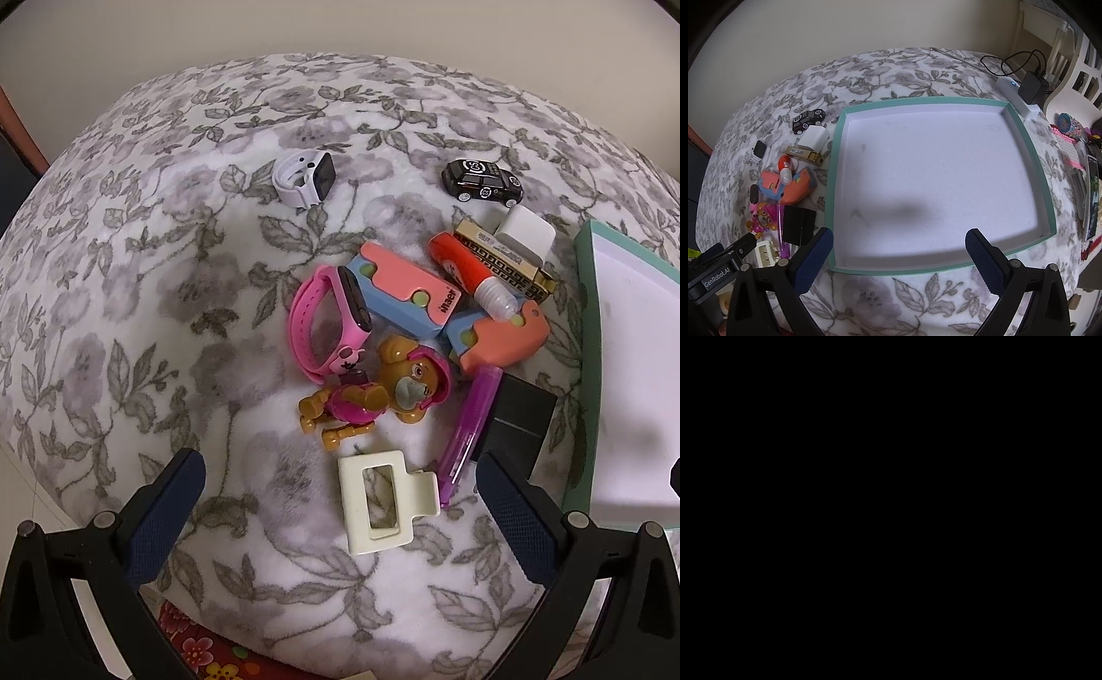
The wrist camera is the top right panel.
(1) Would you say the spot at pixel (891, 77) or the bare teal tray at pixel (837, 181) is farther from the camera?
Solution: It would be the spot at pixel (891, 77).
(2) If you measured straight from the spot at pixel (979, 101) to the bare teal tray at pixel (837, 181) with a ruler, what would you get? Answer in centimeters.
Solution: Around 25.5 cm.
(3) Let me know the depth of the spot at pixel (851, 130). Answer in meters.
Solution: The depth is 0.241 m.
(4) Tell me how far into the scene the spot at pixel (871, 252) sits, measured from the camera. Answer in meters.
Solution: Somewhere near 0.172 m.
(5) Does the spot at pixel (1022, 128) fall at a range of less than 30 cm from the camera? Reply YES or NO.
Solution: YES
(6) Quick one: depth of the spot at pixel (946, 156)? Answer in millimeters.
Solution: Its depth is about 208 mm.
